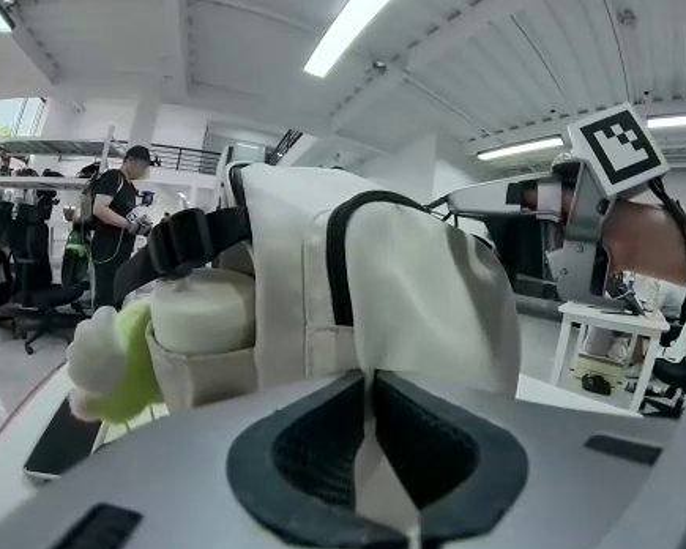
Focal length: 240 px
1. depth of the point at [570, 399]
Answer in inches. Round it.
11
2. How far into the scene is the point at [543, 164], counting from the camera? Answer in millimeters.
3126
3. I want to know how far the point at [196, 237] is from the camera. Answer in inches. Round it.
5
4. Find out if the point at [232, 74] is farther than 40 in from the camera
Yes.
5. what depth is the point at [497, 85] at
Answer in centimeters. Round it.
176
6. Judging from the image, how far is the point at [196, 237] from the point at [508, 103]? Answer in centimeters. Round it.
336
